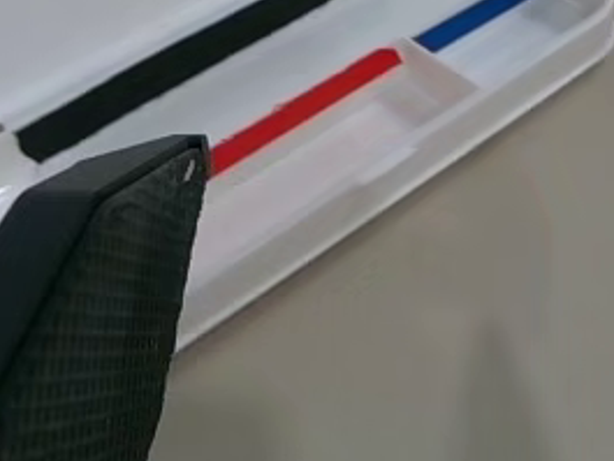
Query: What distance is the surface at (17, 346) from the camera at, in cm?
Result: 6.7
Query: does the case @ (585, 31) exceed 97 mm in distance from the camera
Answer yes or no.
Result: Yes.
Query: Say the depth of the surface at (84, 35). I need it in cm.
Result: 26.2
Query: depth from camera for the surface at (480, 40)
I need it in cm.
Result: 26.0
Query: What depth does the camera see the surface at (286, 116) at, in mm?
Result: 252
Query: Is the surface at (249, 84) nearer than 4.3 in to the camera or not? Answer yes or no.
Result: No.
